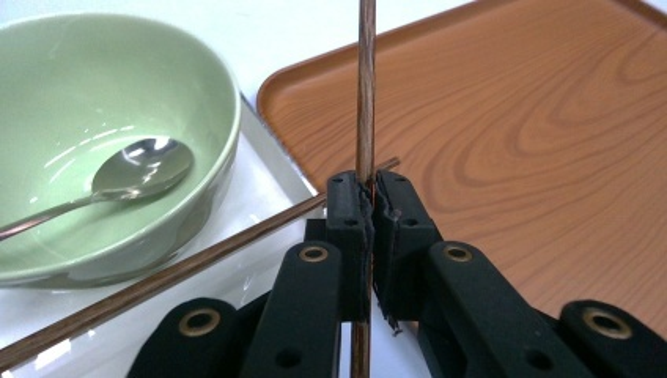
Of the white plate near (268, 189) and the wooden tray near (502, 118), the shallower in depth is the white plate.
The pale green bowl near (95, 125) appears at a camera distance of 171 mm.
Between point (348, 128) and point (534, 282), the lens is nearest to point (534, 282).
